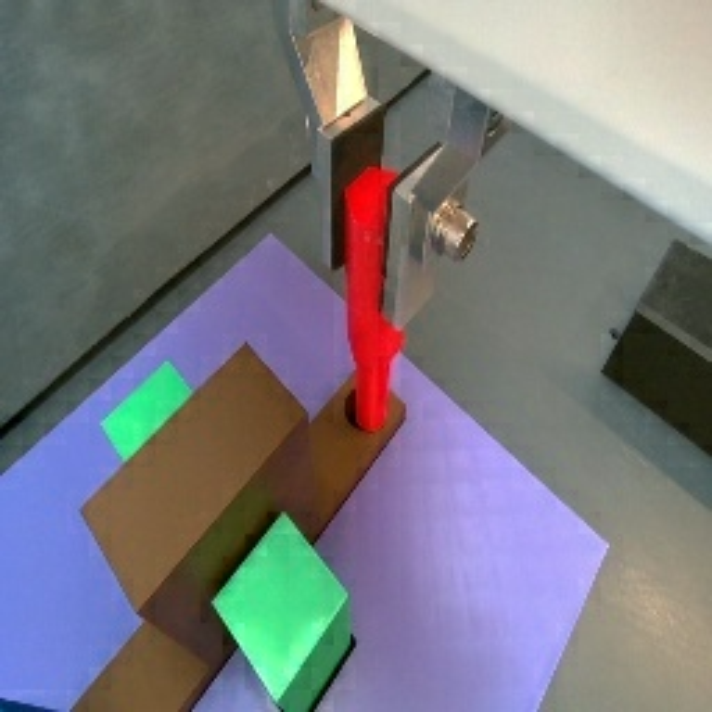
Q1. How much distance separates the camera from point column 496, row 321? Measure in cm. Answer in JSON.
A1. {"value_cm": 31.8}

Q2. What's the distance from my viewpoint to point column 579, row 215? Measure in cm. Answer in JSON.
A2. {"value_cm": 36.9}

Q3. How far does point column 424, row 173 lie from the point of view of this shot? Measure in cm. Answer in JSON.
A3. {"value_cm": 11.7}

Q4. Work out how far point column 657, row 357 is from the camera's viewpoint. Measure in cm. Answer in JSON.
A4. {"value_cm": 26.1}

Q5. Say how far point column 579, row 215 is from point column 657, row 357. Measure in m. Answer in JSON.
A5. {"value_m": 0.142}

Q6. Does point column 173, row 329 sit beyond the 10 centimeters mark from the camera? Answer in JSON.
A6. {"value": true}

